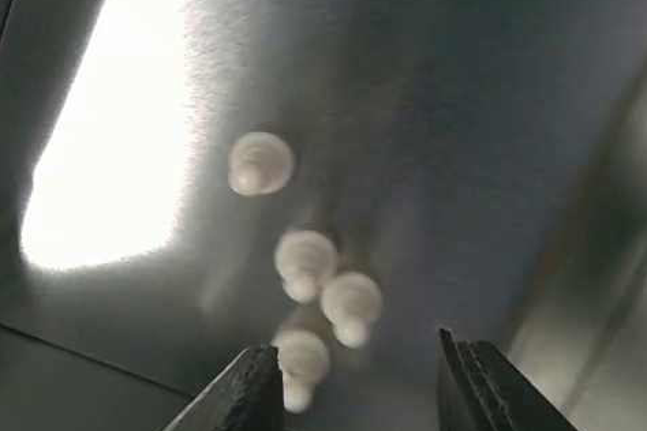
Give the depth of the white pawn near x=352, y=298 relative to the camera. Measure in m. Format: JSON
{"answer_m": 0.16}
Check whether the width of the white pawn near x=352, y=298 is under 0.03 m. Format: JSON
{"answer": true}
